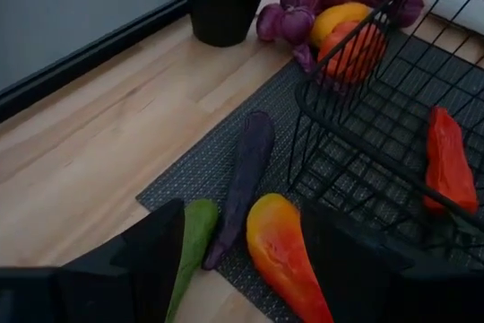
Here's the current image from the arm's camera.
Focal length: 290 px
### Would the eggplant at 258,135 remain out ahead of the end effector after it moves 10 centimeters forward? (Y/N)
Y

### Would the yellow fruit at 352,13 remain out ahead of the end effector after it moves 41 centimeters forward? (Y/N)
N

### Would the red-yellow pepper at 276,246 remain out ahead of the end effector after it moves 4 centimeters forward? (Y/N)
Y

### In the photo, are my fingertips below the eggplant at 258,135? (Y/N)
Y

